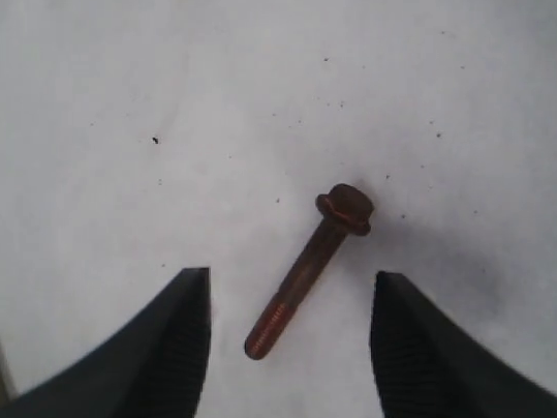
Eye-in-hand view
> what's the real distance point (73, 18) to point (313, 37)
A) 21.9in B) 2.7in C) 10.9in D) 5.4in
D
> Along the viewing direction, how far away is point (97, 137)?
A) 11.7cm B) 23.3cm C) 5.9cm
B
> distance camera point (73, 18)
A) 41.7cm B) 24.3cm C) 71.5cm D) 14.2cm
B
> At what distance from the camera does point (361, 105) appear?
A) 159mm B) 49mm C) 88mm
A
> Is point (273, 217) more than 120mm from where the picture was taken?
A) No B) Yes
B
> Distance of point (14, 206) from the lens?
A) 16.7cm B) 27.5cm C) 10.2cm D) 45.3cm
B
